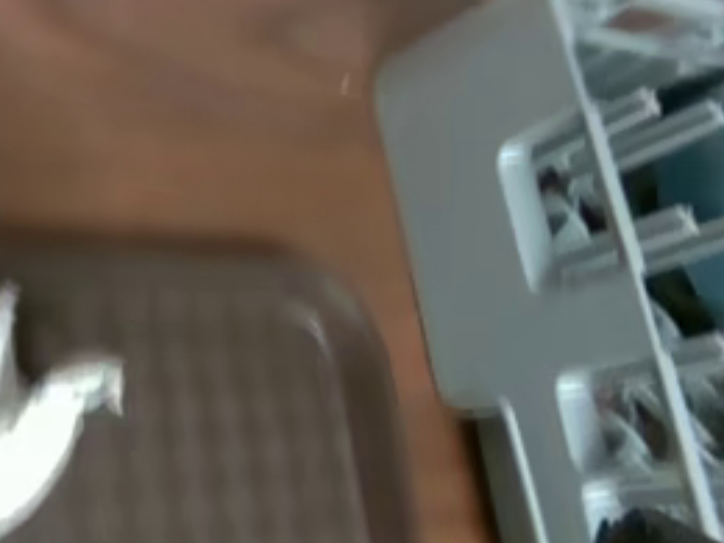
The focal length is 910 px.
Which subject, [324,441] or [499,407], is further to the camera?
[499,407]

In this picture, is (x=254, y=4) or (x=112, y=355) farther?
(x=254, y=4)

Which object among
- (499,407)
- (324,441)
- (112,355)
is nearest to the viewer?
(112,355)

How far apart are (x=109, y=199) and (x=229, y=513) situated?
0.12 m

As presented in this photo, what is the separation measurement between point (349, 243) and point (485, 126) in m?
0.07

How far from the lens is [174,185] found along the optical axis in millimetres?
349

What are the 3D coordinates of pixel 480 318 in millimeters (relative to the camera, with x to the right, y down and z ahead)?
(47, 19, 395)

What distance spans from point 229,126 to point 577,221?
14.4 centimetres

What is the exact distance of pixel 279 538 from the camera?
33.3 cm

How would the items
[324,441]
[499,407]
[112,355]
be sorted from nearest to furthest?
[112,355]
[324,441]
[499,407]

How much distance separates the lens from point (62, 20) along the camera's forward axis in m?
0.34

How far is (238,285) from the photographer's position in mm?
354

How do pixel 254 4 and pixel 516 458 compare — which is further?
pixel 254 4

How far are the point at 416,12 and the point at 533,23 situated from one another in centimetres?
11.2

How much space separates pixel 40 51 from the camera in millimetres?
326

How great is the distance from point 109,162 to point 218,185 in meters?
0.05

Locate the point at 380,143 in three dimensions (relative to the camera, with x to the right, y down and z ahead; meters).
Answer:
(0.007, -0.061, 0.435)

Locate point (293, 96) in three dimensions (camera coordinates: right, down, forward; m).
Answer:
(-0.032, -0.079, 0.406)

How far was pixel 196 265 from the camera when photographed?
341 mm

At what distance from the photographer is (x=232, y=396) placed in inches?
13.29

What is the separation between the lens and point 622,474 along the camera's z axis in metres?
0.35

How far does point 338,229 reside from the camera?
40.0 centimetres

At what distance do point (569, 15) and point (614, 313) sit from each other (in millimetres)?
122
